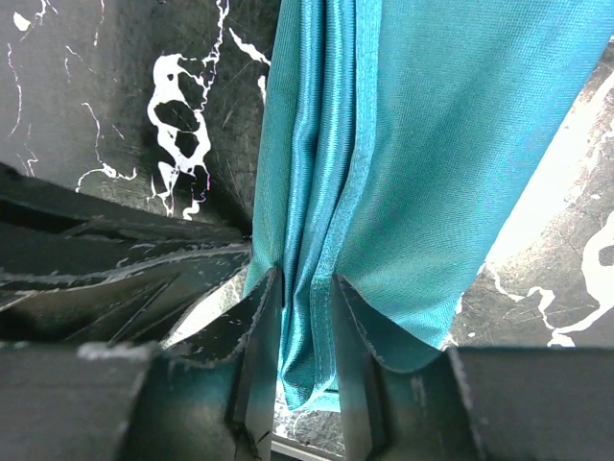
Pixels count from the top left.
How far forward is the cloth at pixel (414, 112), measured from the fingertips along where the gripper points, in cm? 2.1 cm
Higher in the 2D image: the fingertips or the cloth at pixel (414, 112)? The cloth at pixel (414, 112)
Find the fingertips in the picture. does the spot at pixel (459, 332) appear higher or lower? Lower
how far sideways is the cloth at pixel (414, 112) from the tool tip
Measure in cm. Right: 3.4 cm
